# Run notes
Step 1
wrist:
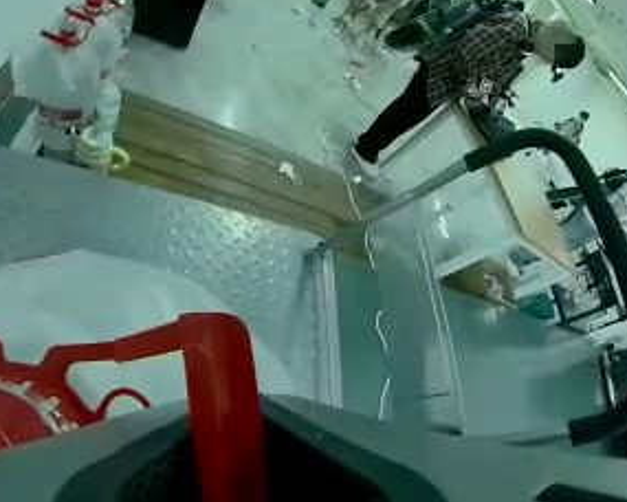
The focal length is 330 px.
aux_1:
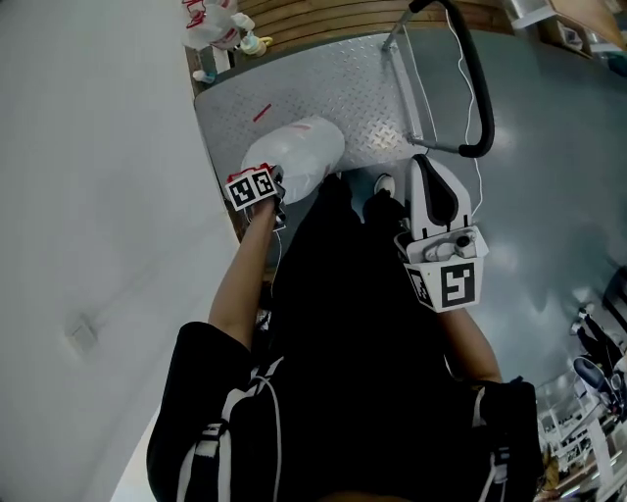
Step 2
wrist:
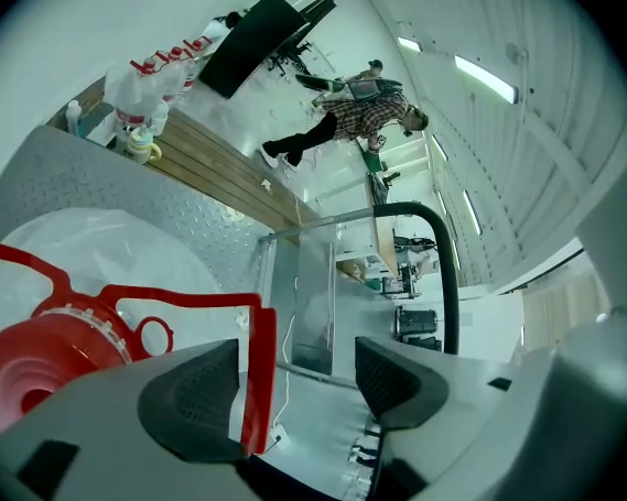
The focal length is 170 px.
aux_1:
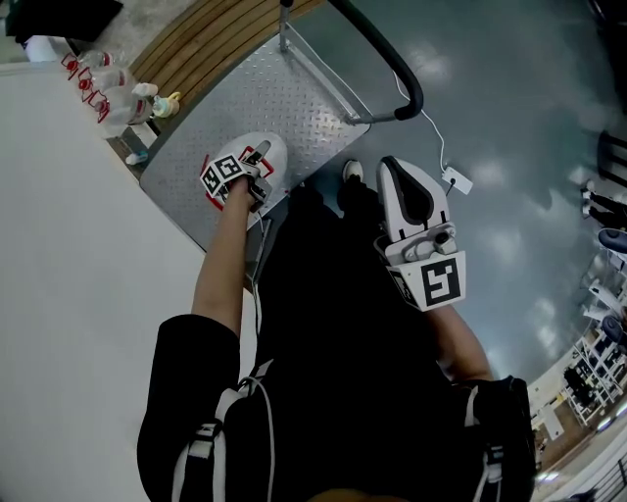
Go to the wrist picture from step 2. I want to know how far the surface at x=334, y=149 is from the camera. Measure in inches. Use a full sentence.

The surface at x=334, y=149 appears at a camera distance of 131.2 inches.

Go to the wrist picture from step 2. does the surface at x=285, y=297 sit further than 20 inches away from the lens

Yes

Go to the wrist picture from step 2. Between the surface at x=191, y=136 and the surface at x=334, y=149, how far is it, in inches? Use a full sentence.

The direct distance between the surface at x=334, y=149 and the surface at x=191, y=136 works out to 123.6 inches.

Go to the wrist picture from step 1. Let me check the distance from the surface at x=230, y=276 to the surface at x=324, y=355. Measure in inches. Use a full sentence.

Measured point to point, the surface at x=230, y=276 and the surface at x=324, y=355 are 12.4 inches apart.

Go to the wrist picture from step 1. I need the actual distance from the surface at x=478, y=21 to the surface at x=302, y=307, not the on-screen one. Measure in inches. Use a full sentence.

The segment joining the surface at x=478, y=21 and the surface at x=302, y=307 has a length of 67.8 inches.

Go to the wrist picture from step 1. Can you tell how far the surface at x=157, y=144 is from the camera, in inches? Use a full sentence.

Looking through the camera, the surface at x=157, y=144 is about 48.1 inches away.

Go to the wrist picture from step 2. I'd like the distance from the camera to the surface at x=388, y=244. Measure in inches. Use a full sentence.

The surface at x=388, y=244 has a depth from the camera of 74.9 inches.

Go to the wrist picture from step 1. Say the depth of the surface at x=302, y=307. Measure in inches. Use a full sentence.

The surface at x=302, y=307 appears at a camera distance of 34.2 inches.

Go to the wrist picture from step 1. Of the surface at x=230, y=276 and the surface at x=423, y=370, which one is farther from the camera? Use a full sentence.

Comparing the surface at x=230, y=276 and the surface at x=423, y=370, the more distant object is the surface at x=230, y=276.

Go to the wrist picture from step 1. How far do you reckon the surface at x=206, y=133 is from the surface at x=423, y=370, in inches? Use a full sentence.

The straight-line distance between the surface at x=206, y=133 and the surface at x=423, y=370 is 52.4 inches.

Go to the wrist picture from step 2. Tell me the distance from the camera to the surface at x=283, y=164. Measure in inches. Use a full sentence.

In camera coordinates, the surface at x=283, y=164 has a depth of 70.3 inches.

